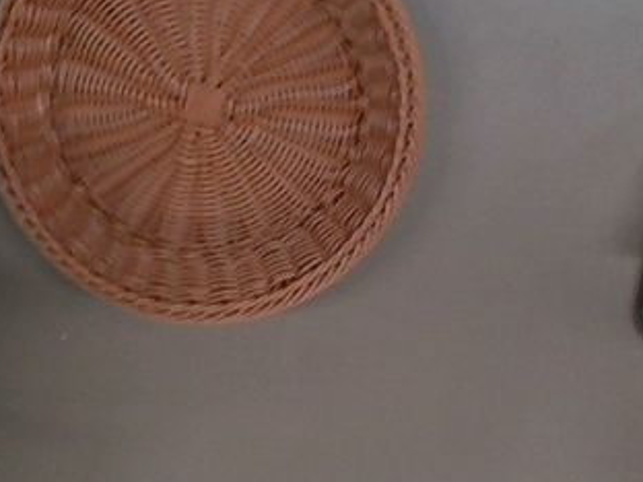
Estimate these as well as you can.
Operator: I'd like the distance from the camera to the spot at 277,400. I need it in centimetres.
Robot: 63.9
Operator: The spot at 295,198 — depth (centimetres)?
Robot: 58.3
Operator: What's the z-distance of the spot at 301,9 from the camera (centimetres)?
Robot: 54.6
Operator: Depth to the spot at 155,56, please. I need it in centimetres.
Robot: 55.0
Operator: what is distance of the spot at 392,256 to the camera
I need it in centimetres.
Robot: 61.2
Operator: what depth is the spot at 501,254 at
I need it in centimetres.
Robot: 61.8
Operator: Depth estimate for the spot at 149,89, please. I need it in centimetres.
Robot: 55.6
